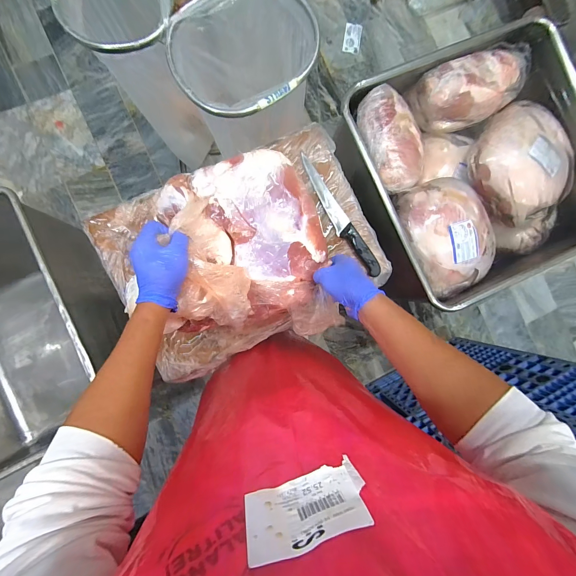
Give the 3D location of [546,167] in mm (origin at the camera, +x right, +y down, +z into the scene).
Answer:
(690, -324, 766)

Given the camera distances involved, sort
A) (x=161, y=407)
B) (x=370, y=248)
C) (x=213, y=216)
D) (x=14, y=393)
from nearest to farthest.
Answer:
(x=213, y=216), (x=370, y=248), (x=14, y=393), (x=161, y=407)

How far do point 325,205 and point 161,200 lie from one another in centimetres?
35.4

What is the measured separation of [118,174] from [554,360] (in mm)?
1853

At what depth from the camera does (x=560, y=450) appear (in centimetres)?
27.7

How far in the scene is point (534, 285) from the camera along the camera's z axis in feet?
4.847

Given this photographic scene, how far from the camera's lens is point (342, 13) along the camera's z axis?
4.481 ft

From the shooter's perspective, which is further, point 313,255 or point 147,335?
point 313,255

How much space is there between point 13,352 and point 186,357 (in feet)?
3.301

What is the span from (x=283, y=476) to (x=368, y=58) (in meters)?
1.794

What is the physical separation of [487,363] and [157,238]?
1.282 metres

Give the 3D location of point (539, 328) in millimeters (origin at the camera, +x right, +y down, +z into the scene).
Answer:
(1289, 206, 1491)

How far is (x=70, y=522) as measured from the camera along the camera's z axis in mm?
257

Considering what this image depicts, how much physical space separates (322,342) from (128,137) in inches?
51.25

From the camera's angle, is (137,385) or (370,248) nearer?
(137,385)

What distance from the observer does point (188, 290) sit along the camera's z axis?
44.9 centimetres

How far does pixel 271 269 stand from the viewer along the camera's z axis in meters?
0.500

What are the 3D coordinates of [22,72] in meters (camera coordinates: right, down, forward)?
(-1.128, -0.921, 1.200)

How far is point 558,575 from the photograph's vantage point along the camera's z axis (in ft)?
0.542

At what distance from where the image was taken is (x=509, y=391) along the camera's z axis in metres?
0.331

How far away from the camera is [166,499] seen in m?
0.253

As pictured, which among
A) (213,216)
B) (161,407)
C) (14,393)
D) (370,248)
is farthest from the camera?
(161,407)
